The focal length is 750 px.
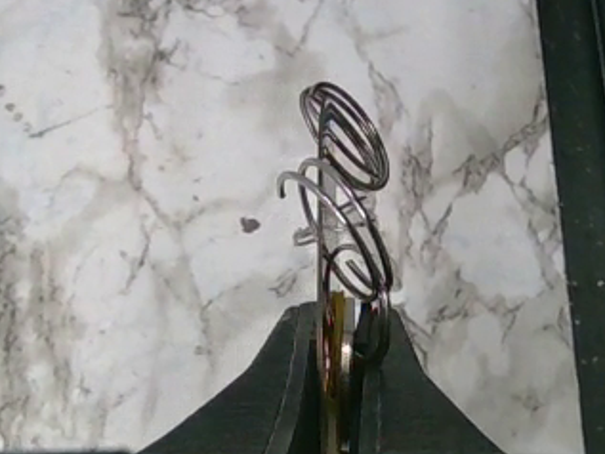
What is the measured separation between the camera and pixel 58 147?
1.248ft

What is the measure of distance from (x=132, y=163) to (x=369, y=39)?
12.9 cm

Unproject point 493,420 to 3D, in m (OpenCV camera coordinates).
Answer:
(0.078, 0.079, 0.300)

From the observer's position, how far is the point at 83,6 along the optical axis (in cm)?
40.4

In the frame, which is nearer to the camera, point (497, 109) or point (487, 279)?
point (487, 279)

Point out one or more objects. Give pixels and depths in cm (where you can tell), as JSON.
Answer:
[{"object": "keyring", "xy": [346, 140]}, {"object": "keys", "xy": [331, 334], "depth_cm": 12.3}]

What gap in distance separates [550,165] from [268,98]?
138mm

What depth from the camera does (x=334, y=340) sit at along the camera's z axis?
124 mm

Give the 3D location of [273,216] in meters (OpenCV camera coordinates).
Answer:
(-0.012, -0.005, 0.347)

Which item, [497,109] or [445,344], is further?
[497,109]

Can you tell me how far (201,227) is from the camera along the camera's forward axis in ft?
1.155

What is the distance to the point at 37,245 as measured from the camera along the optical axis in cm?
36.6

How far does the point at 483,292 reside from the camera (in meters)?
0.316

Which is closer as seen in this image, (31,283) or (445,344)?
(445,344)

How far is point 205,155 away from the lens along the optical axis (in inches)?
14.29

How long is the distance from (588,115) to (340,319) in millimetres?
255

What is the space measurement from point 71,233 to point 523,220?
210mm

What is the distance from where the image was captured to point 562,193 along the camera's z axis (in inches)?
12.92
